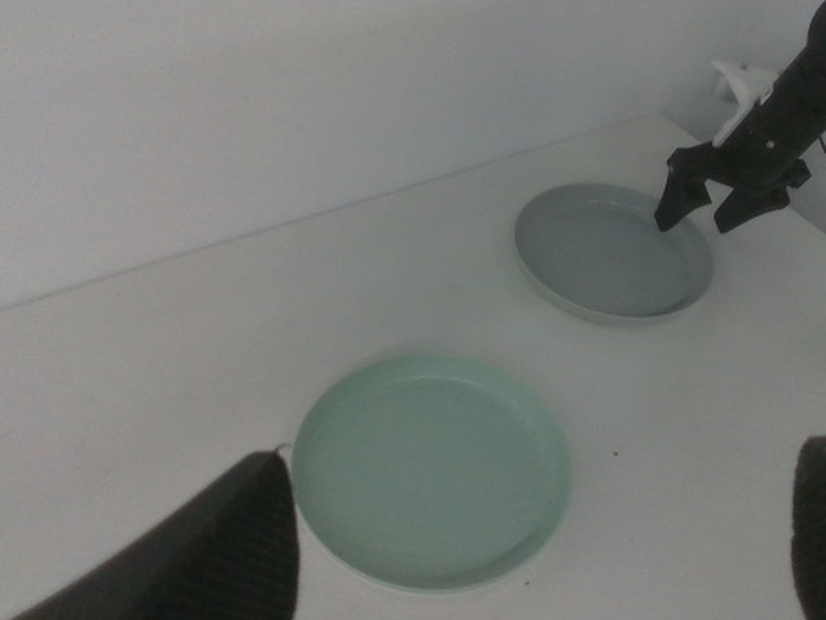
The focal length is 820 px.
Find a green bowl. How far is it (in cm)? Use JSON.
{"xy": [431, 467], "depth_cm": 56.3}
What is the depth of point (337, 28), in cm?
63.3
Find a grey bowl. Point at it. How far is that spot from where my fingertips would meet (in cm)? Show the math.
Where the fingertips would meet: pixel (551, 495), depth: about 11.9 cm
Grey bowl: pixel (611, 255), depth: about 73.6 cm
Ahead = object depth - fingertip depth = 73.6 - 11.9 = 61.7 cm
Right of the fingertips: about 7.4 cm
Down from the fingertips: about -6.7 cm
Straight-line distance = sqrt(ahead^2 + right^2 + down^2) = sqrt(61.7^2 + 7.4^2 + (-6.7)^2) = 62.5 cm
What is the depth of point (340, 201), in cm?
74.7
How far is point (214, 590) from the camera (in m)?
0.091
